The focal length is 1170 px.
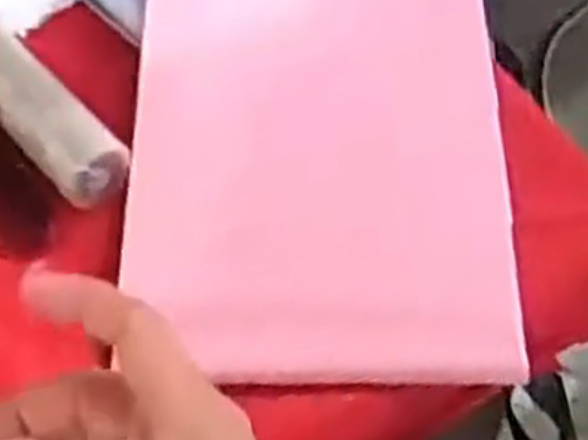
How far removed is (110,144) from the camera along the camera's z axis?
0.549m

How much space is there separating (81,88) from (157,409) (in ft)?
0.944

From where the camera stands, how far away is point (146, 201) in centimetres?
54.9

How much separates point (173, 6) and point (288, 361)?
199mm

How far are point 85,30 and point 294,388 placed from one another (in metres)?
0.235

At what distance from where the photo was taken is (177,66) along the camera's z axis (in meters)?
0.582

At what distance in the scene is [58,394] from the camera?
1.239 feet

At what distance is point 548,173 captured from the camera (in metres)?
0.560

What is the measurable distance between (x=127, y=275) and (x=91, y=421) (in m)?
0.162

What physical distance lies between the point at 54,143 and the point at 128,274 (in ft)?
0.235

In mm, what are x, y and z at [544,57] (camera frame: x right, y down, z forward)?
(259, -169, 1222)

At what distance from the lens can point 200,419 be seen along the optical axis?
341mm

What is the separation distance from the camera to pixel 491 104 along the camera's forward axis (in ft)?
1.887

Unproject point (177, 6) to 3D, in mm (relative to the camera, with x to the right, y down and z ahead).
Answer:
(-60, -110, 599)

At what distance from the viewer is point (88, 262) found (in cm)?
54.6

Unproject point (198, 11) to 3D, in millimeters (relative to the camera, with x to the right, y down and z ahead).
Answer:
(-49, -107, 597)

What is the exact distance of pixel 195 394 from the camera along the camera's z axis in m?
0.347
